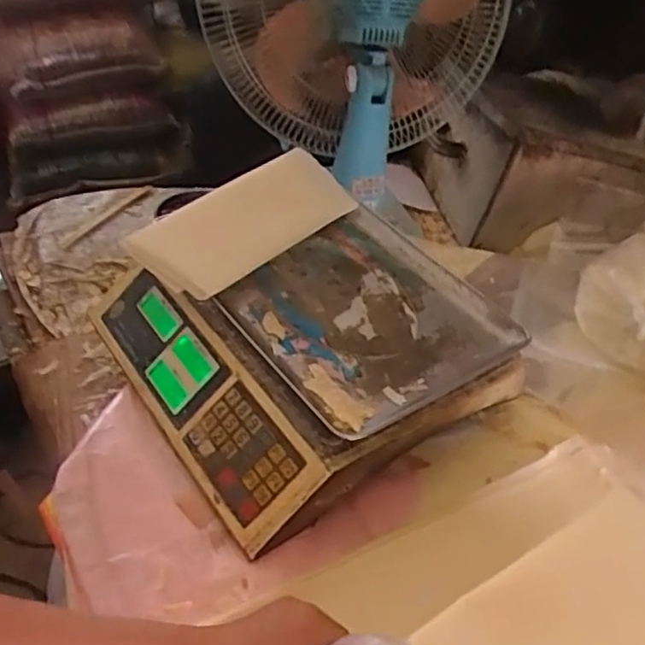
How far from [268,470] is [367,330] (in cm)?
17.1

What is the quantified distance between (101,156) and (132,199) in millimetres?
882

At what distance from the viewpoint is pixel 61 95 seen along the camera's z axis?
5.713 feet

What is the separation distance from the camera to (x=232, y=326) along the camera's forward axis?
616mm

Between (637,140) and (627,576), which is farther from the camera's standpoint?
(637,140)

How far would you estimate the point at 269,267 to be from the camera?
666 mm

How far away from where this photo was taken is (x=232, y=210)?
66.3 cm

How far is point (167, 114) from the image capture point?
1.776 meters

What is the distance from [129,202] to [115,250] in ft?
0.431

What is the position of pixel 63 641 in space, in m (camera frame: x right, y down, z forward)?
(-0.151, 0.186, 0.370)

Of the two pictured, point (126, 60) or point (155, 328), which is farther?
point (126, 60)

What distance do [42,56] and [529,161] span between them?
1396 mm

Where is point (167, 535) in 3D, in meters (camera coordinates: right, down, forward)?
(-0.129, 0.177, 0.532)

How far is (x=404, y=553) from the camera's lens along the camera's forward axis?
1.808ft

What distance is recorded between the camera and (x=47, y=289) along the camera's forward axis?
88.1 centimetres

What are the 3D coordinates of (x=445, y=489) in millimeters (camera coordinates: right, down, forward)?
(114, 154, 602)

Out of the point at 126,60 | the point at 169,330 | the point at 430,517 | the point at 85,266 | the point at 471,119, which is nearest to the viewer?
the point at 430,517

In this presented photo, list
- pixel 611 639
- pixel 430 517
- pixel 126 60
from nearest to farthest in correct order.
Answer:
pixel 611 639
pixel 430 517
pixel 126 60

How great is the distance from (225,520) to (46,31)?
1576 millimetres

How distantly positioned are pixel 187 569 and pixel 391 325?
28.9 centimetres

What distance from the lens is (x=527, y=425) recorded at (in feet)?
2.282

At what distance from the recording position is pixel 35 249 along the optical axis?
95.5cm

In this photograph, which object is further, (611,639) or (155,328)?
(155,328)
